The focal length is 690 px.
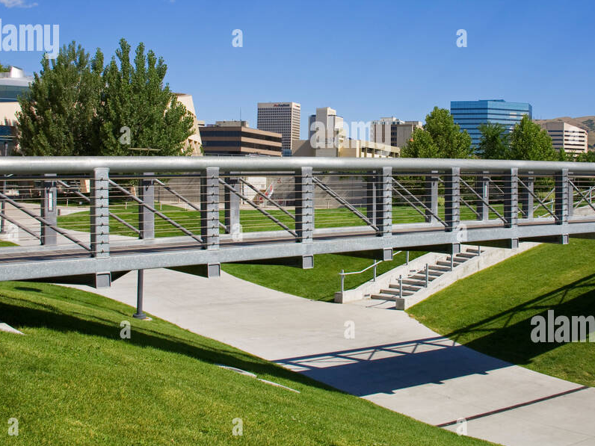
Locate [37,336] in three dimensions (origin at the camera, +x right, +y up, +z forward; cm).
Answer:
(-393, -170, 1093)

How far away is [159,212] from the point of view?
33.3ft

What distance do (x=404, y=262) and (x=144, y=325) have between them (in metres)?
15.5

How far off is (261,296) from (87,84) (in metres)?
23.0

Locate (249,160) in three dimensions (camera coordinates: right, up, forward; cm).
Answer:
(-67, 88, 963)

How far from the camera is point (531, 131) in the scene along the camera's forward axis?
179 ft

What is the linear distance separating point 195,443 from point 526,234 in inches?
326

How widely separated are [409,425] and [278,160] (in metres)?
6.53

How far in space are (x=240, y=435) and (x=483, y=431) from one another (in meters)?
7.57

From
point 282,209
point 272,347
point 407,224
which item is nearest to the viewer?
point 282,209

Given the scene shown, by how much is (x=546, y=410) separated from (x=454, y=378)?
3.01m

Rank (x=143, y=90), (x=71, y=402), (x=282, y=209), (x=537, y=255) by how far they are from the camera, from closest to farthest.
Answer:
1. (x=71, y=402)
2. (x=282, y=209)
3. (x=537, y=255)
4. (x=143, y=90)

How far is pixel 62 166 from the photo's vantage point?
881 centimetres

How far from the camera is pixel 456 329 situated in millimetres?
23477

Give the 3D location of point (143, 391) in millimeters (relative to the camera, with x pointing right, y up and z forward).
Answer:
(-2041, -2238, 9604)

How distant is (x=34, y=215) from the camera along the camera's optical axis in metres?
9.34

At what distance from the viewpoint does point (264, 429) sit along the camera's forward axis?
951cm

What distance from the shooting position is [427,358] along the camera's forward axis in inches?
808

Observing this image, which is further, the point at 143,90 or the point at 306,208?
the point at 143,90

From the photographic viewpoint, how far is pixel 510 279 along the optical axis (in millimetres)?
26367

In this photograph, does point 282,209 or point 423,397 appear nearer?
point 282,209

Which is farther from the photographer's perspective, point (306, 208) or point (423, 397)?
point (423, 397)

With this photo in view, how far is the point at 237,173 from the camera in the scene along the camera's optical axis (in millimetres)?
10512
